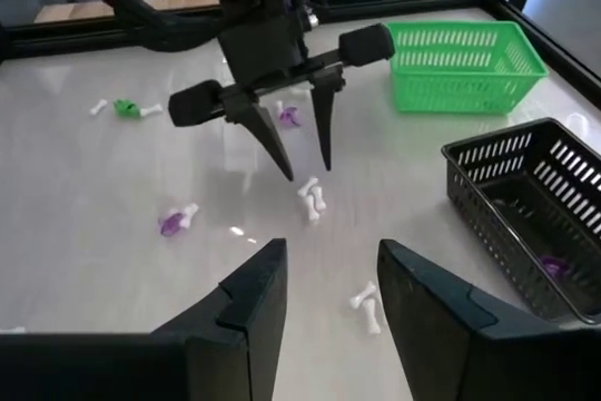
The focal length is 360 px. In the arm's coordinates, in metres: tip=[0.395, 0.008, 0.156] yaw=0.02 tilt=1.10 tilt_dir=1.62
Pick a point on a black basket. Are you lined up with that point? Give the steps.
Black basket: pixel (568, 224)
Where the gripper would land if lowered vertically: (337, 397)
Gap right in the image: about 0.197 m
Gap up in the image: about 0.126 m
Image right, in the arm's axes = (cos(yaw), sin(yaw)) = (cos(0.02), sin(0.02)) = (1.000, 0.020)
Image up, in the arm's axes = (-sin(yaw), cos(yaw)) = (-0.020, 1.000)
Move = gap right * image right + gap up * image up = 0.197 * (1.000, 0.020) + 0.126 * (-0.020, 1.000) = (0.194, 0.130) m
Target = tip + move = (0.395, 0.008) + (0.194, 0.130) = (0.589, 0.138) m
Distance to move = sqrt(0.194^2 + 0.130^2) = 0.234 m
Lined up (within 0.02 m)? 0.234 >= 0.02, so no
